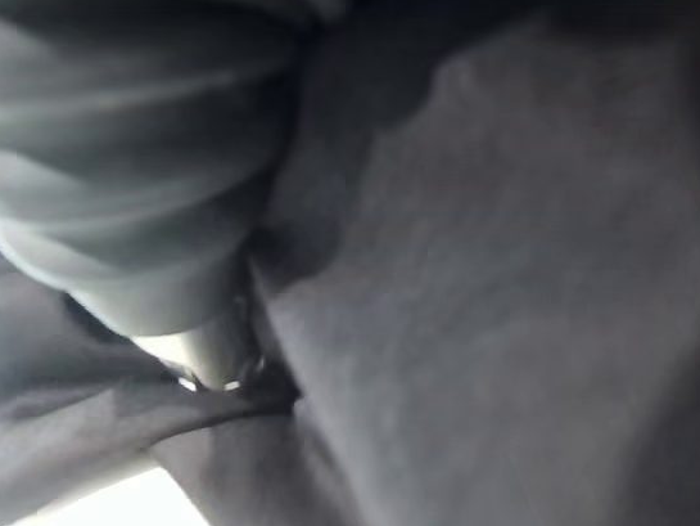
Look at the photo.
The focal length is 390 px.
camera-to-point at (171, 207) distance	0.063 m
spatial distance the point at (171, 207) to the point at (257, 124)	0.020 m
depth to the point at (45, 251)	0.065 m
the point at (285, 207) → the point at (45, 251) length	0.042 m
